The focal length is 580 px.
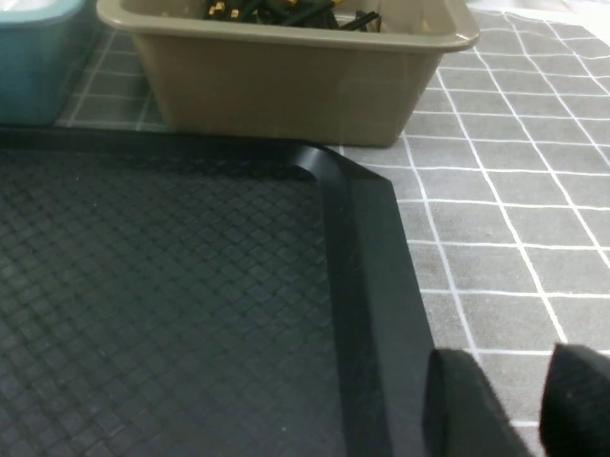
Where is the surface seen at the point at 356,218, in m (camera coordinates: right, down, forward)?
(0.027, -0.005, 0.299)

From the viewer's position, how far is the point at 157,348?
25.3 cm

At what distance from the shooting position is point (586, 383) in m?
0.09

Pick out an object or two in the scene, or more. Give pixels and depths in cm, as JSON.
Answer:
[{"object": "brown tub", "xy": [289, 82], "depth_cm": 35.8}]

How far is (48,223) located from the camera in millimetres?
309

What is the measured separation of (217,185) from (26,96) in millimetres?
143

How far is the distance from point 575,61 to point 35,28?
455mm

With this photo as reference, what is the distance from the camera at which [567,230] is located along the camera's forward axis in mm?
349

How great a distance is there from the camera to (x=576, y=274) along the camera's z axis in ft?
1.04

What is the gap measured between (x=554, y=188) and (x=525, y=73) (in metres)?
0.17

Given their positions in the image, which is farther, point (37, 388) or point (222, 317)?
point (222, 317)

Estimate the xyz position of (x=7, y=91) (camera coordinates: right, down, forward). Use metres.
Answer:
(-0.189, -0.087, 0.368)

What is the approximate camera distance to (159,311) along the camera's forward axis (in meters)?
0.27

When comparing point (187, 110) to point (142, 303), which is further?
point (187, 110)

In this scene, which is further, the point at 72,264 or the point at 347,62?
the point at 347,62

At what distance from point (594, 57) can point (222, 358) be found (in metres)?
0.48

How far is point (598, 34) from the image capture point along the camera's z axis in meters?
0.59

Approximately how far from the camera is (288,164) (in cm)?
36.5
